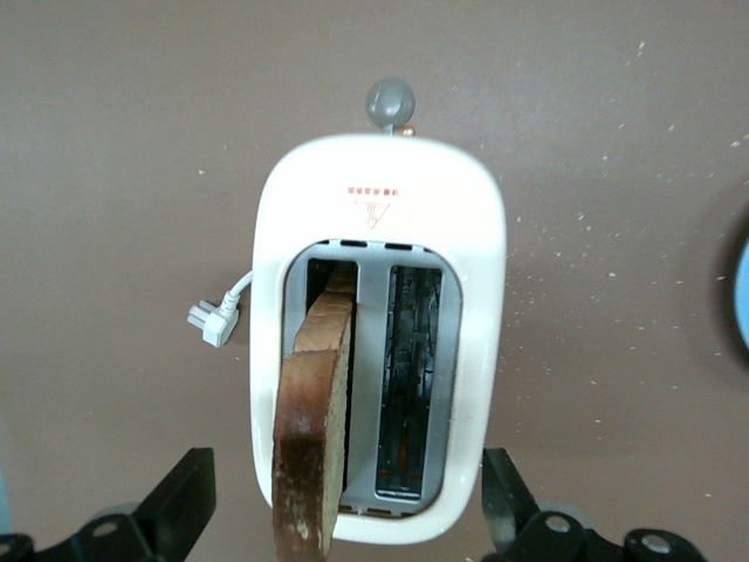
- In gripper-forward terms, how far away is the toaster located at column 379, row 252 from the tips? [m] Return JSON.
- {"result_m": 0.064}
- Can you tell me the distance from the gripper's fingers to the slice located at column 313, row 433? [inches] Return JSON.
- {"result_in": 0.6}
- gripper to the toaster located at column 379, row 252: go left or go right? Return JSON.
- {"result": "right"}
